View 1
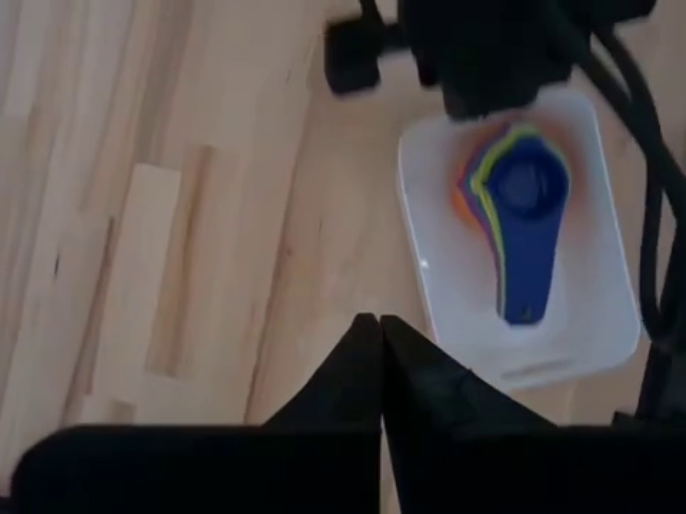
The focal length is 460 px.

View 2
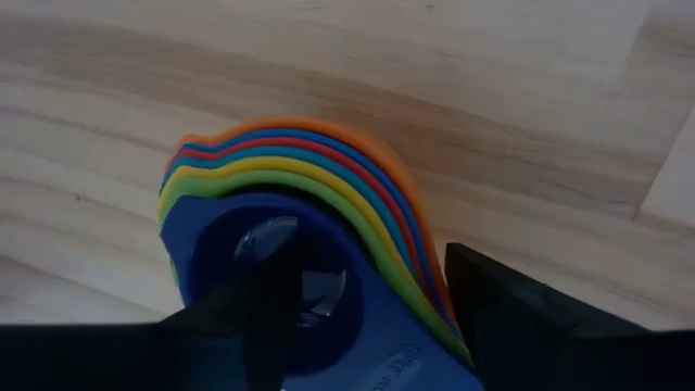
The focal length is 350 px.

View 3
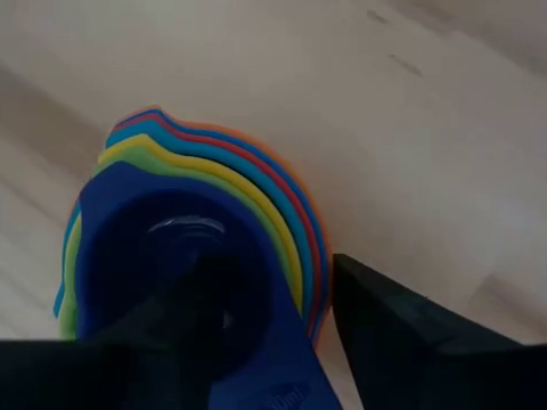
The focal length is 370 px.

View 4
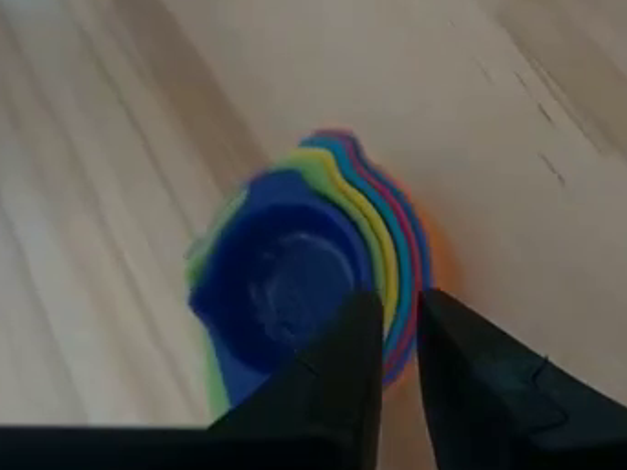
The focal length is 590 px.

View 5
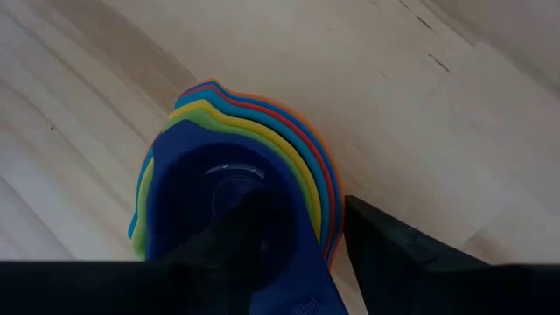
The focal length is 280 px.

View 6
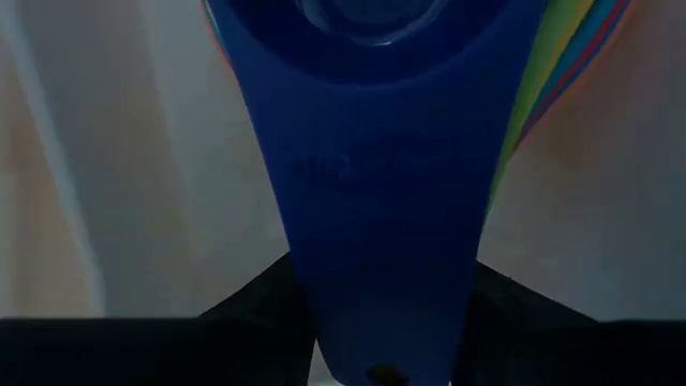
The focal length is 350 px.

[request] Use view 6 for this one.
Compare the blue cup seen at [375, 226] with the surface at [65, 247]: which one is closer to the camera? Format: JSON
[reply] {"result": "blue cup seen at [375, 226]"}
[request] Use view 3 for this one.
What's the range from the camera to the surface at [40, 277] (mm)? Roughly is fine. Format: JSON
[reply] {"result_mm": 162}
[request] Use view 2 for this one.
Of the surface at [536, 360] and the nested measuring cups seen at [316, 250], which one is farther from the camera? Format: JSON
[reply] {"result": "nested measuring cups seen at [316, 250]"}
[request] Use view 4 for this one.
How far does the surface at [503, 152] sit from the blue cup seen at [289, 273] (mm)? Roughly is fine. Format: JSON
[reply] {"result_mm": 95}
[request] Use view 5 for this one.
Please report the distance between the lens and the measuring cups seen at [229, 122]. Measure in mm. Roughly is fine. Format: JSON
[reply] {"result_mm": 92}
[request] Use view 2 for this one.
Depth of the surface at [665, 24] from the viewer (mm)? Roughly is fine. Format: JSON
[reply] {"result_mm": 111}
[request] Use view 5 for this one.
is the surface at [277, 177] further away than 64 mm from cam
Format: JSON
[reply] {"result": true}
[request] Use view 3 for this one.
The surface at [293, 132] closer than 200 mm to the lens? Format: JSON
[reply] {"result": true}
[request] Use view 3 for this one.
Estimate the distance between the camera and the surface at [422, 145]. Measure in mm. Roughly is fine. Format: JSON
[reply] {"result_mm": 141}
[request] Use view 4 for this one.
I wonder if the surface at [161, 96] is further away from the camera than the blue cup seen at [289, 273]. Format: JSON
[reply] {"result": true}
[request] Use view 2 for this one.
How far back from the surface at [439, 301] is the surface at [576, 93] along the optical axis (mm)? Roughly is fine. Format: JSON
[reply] {"result_mm": 30}
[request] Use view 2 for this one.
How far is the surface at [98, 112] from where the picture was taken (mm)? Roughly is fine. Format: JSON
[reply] {"result_mm": 158}
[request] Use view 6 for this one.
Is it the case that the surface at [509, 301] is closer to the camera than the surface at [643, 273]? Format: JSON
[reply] {"result": true}
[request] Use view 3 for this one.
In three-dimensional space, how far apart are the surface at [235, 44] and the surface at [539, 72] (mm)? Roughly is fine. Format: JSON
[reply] {"result_mm": 110}
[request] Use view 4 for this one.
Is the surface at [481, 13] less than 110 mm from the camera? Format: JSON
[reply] {"result": false}
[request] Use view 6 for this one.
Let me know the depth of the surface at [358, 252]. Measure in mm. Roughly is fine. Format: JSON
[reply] {"result_mm": 65}
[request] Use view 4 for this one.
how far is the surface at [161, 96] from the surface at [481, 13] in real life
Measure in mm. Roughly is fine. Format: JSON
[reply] {"result_mm": 157}
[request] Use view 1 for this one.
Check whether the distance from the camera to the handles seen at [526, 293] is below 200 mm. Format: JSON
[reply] {"result": false}
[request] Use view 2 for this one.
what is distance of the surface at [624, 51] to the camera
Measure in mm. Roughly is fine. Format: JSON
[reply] {"result_mm": 115}
